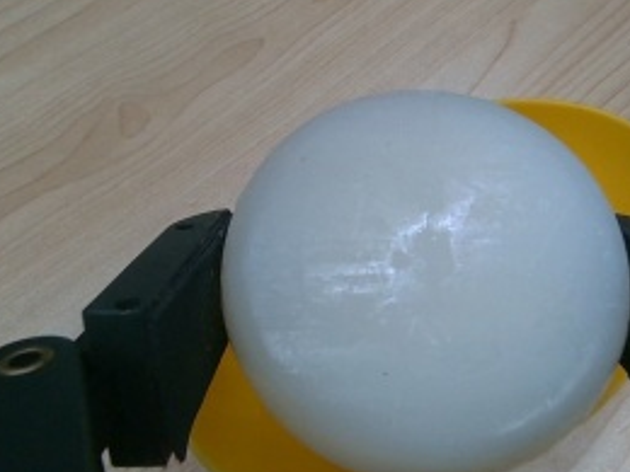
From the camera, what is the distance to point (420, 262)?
75mm

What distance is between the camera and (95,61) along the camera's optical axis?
207 millimetres

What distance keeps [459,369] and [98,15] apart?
208mm

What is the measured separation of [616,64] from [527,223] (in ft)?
0.540

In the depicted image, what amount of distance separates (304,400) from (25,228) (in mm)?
145

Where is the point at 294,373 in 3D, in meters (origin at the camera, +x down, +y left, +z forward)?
(0.019, 0.003, 0.076)

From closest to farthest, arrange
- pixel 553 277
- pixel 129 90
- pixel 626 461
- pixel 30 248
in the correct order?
1. pixel 553 277
2. pixel 626 461
3. pixel 30 248
4. pixel 129 90

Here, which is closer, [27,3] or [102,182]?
[102,182]

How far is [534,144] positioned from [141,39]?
0.176 metres

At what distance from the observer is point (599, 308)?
0.074 m

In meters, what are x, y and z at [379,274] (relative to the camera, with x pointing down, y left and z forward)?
(0.006, -0.009, 0.076)

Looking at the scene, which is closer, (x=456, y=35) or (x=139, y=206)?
(x=139, y=206)

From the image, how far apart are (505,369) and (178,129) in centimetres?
15.5

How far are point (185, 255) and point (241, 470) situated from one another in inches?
1.94

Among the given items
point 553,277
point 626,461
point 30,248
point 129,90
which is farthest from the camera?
point 129,90

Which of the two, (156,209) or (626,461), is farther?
(156,209)

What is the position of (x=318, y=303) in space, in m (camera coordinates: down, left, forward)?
(0.010, -0.001, 0.077)

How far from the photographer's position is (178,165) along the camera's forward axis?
189 millimetres

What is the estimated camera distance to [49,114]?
199mm

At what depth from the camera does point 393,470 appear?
0.237 ft

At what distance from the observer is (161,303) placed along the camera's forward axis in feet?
0.230

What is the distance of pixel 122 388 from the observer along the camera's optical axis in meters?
0.069

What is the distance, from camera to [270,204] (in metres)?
0.083
